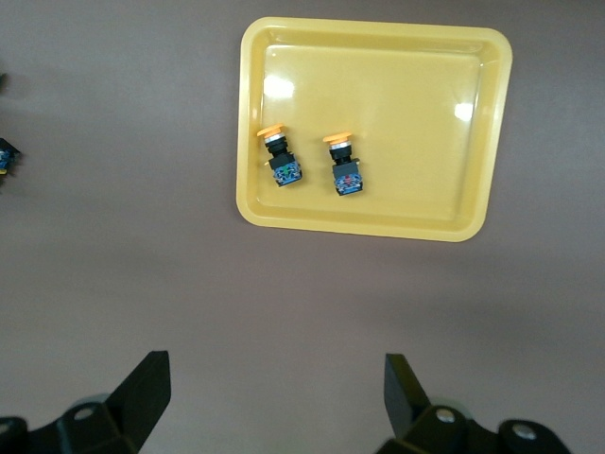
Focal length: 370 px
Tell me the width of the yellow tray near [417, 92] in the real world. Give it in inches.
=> 13.1
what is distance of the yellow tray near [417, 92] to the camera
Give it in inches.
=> 18.9
